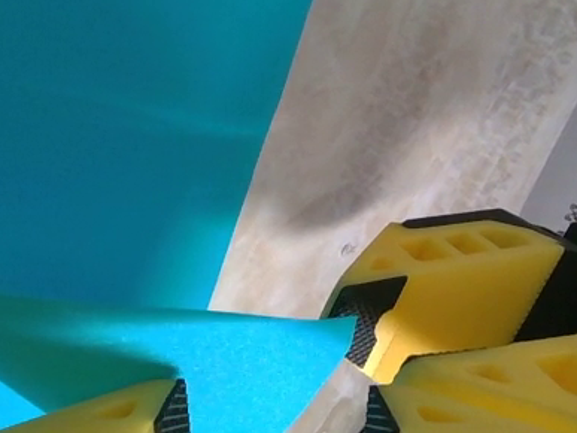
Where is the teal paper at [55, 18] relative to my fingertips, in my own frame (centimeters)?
Left by 3.0 centimeters, then up by 5.9 centimeters, then forward by 1.0 centimeters
